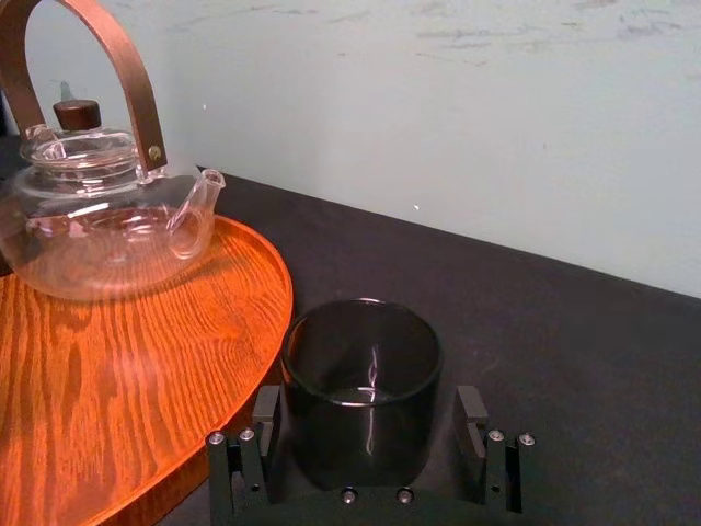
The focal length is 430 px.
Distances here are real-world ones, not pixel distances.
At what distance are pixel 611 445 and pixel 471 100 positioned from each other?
0.266m

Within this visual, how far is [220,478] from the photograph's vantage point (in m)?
0.141

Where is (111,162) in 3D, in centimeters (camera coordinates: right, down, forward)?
(-15.9, -7.0, 28.2)

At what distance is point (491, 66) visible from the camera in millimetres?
329

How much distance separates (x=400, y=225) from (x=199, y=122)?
0.307 meters

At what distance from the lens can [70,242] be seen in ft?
0.908

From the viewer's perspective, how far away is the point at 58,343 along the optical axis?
26.8cm

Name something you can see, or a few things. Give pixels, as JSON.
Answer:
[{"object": "glass", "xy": [362, 378]}]

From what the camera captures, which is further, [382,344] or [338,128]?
[338,128]

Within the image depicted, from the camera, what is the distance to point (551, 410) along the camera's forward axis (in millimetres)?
225

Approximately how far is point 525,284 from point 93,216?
12.05 inches

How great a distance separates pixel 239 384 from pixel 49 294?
0.529ft

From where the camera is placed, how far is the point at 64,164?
27.6 cm

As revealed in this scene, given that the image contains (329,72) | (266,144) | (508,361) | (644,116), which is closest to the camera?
(508,361)

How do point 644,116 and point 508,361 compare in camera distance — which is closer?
point 508,361

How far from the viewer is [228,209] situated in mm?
453

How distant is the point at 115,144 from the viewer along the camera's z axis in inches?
11.70

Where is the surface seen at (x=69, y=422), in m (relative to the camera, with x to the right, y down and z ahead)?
(-0.143, 0.077, 0.216)
